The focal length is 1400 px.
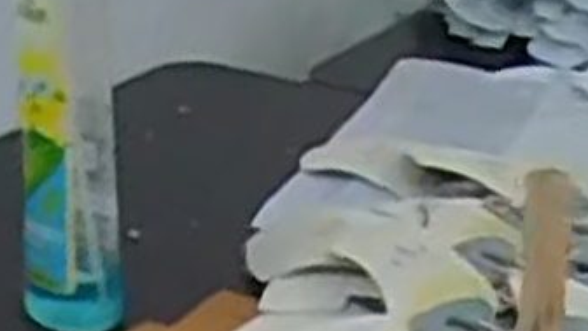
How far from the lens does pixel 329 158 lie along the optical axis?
2.652 feet

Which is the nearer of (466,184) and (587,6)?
(466,184)

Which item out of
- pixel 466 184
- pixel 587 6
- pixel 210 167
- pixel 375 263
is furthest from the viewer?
pixel 587 6

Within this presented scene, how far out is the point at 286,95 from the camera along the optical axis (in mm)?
947

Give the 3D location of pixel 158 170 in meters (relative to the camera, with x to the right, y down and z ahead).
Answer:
(-0.079, 0.003, 0.817)

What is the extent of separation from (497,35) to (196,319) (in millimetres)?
520

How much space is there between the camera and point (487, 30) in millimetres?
1091

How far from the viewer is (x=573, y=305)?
2.068 feet

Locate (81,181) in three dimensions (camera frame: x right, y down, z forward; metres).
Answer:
(-0.095, 0.007, 0.624)

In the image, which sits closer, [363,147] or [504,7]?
[363,147]

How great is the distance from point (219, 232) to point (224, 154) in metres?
0.12

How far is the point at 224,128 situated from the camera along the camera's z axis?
2.939ft

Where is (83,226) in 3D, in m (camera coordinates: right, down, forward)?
(-0.095, 0.028, 0.628)

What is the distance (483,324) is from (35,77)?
0.22 m

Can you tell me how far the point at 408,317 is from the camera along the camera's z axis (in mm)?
598

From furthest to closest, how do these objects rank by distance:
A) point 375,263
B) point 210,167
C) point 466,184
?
point 210,167 > point 466,184 > point 375,263

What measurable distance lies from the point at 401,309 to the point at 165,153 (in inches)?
11.08

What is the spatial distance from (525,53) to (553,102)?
13.8 centimetres

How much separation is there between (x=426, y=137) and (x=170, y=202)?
0.525 feet

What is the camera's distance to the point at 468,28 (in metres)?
1.09

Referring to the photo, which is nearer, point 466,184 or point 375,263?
point 375,263

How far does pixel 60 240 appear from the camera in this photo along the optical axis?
61.2 centimetres

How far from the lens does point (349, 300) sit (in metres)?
0.64
